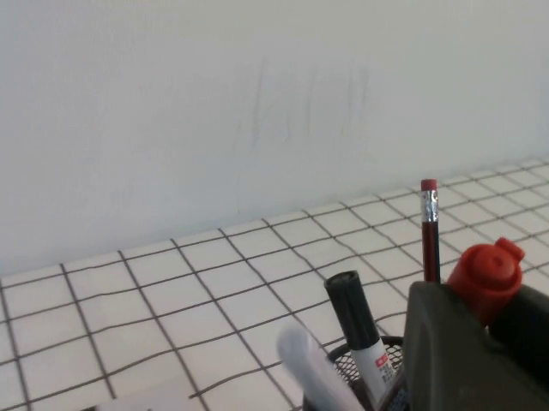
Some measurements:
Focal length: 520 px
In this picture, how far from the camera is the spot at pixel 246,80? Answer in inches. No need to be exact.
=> I'd estimate 17 inches.
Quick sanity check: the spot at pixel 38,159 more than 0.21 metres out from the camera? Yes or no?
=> Yes
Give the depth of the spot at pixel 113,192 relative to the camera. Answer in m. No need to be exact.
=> Looks like 0.43 metres.
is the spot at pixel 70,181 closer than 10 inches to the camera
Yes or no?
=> No
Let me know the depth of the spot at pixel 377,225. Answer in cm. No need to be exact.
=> Roughly 53 centimetres from the viewpoint.
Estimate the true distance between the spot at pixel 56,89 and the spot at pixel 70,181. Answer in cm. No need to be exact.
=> About 7 centimetres, straight-line.
